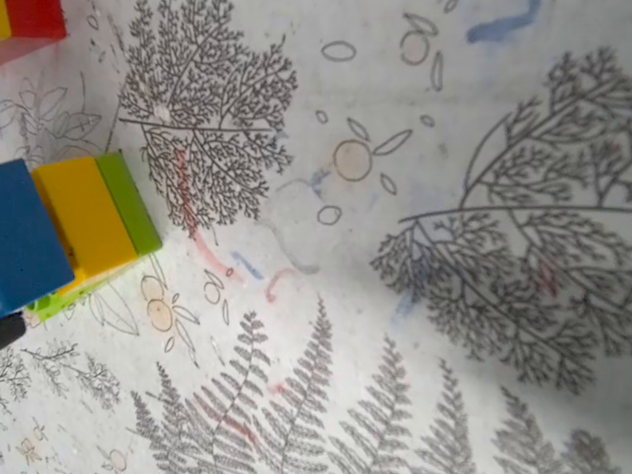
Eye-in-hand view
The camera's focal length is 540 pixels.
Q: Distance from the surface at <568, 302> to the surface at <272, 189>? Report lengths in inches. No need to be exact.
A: Approximately 3in.
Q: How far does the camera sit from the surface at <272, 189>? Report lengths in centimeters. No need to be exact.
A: About 14cm from the camera.
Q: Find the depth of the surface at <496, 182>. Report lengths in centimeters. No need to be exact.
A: Somewhere near 11cm.
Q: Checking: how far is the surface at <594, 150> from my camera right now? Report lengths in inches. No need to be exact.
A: That's 4in.
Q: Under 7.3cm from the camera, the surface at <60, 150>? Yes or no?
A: no
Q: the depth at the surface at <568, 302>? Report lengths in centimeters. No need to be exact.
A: Roughly 11cm from the viewpoint.
